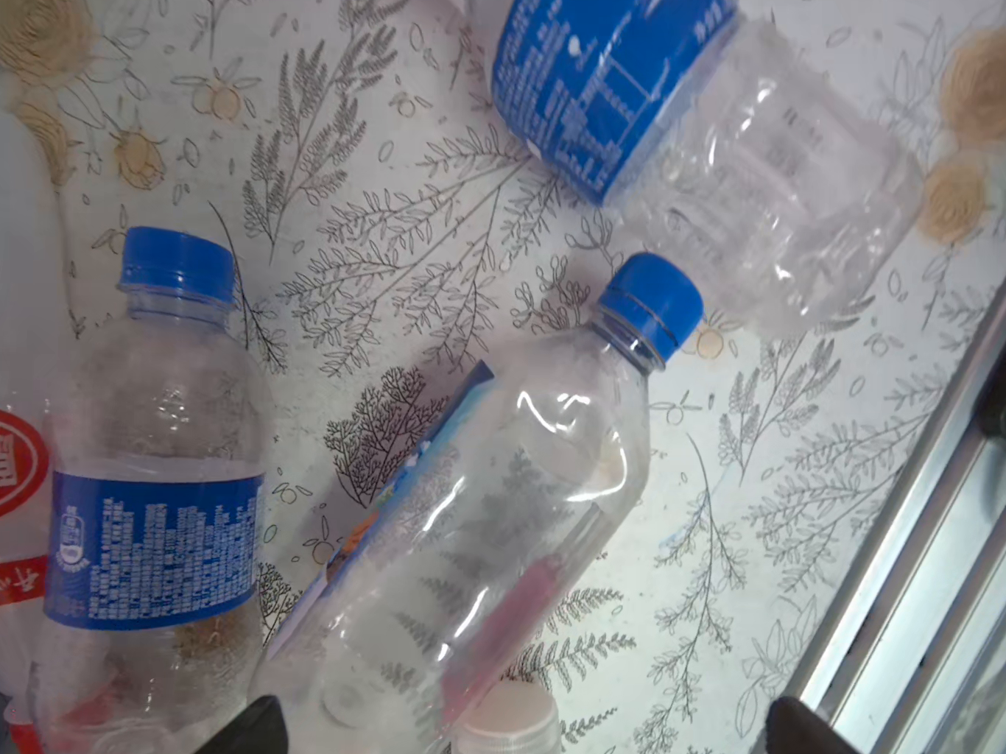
Would pulling the blue cap located at 657,300 to the right bring it closer to the centre of the photo? no
Which of the image's two halves, left or right, should you print if you want the blue cap located at 657,300 out of the print? left
If rows were numbered upward starting from the bottom edge, which of the blue cap located at 657,300 or the white cap located at 509,730 would be in a lower-numbered row? the white cap
